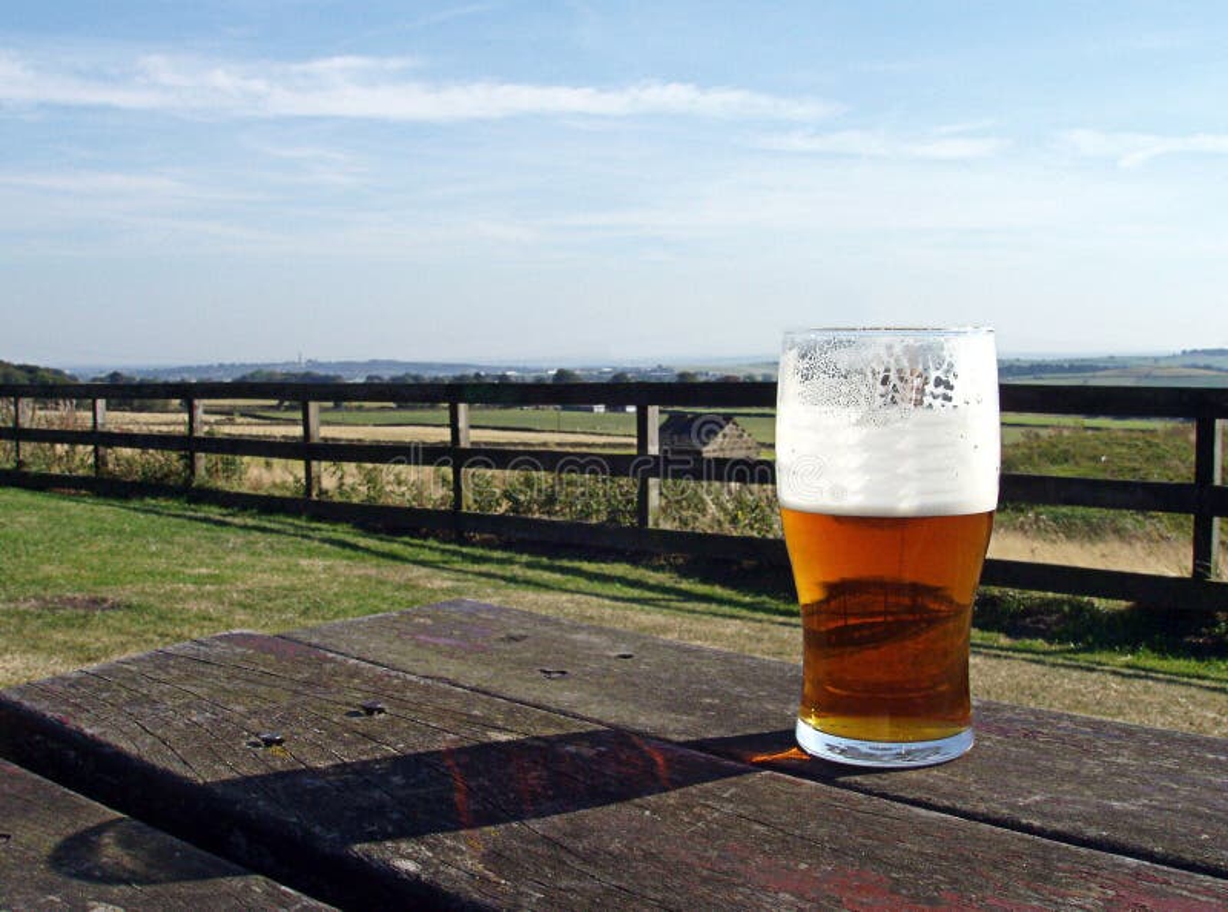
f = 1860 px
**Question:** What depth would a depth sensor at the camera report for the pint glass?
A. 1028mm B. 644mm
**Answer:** B.

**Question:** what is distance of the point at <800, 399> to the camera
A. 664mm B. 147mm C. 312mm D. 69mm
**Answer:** A.

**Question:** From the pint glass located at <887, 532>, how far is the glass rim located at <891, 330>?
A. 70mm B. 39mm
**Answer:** A.

